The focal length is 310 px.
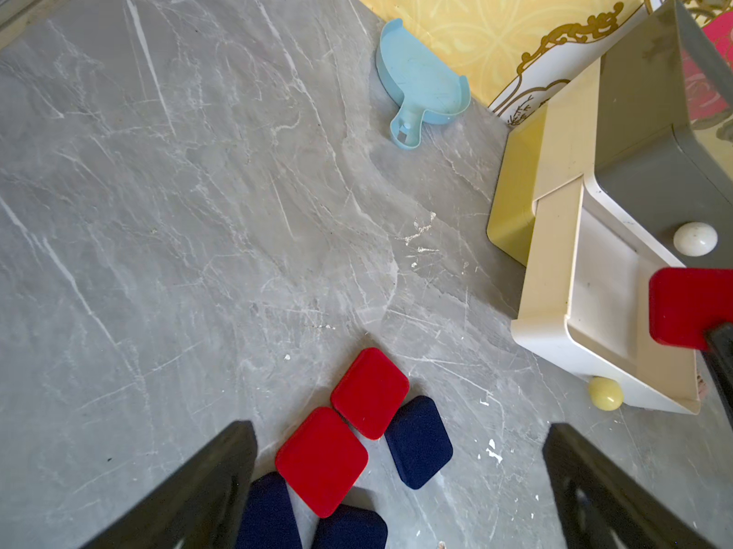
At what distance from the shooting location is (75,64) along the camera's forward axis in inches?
10.42

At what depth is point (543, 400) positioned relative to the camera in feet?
1.212

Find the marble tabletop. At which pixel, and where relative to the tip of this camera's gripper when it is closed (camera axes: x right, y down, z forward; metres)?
(143, 238), offset (-0.181, -0.074, 0.159)

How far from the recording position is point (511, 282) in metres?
0.395

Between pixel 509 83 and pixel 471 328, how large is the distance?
357 mm

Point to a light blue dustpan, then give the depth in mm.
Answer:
(423, 80), 408 mm

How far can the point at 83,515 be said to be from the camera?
0.211 metres

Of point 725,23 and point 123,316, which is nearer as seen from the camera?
point 123,316

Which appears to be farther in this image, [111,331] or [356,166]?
[356,166]

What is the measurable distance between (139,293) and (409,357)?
0.234m

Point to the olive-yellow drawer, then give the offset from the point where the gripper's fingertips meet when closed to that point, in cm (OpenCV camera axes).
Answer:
(514, 199), offset (17.7, -13.6, 27.2)

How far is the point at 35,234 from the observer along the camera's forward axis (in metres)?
0.233

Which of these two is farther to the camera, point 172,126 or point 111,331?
point 172,126

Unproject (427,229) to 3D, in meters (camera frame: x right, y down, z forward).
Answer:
(0.074, -0.051, 0.361)

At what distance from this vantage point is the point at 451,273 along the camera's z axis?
36.0cm

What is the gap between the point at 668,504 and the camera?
1.361 feet

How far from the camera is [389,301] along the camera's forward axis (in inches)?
12.66

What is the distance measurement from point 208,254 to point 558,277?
29.9 centimetres

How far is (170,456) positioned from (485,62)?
0.556 meters

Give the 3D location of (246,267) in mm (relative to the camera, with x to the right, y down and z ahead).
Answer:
(-103, -6, 278)
